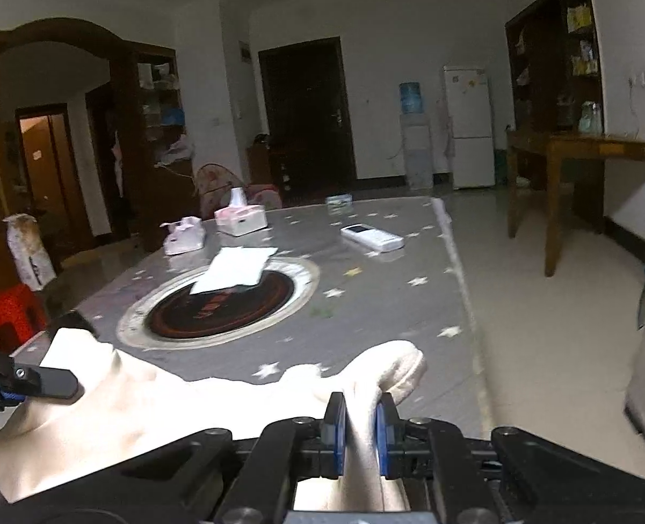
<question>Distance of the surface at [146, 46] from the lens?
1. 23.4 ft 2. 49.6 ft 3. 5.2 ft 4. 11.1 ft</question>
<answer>4</answer>
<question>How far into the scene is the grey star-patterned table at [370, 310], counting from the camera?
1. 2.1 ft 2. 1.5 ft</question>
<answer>2</answer>
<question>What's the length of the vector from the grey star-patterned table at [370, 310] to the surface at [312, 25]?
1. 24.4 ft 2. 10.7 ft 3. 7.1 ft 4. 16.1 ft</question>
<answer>4</answer>
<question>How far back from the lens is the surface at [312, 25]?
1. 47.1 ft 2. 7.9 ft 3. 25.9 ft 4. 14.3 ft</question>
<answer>4</answer>
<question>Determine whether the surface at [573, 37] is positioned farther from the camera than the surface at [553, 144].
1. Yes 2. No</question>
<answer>1</answer>
